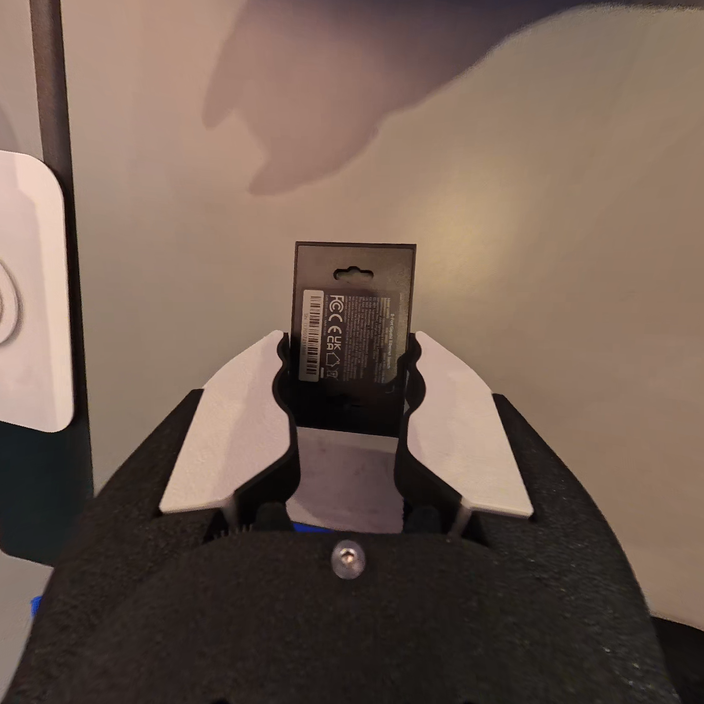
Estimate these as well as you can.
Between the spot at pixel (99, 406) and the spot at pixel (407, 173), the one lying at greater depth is the spot at pixel (99, 406).
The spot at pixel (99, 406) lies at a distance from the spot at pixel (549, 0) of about 42 cm.
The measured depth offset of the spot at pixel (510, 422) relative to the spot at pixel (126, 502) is 2 cm.
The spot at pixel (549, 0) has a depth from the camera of 16 cm.
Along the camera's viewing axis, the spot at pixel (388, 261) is 12 cm out.
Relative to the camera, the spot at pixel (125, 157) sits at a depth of 21 cm.
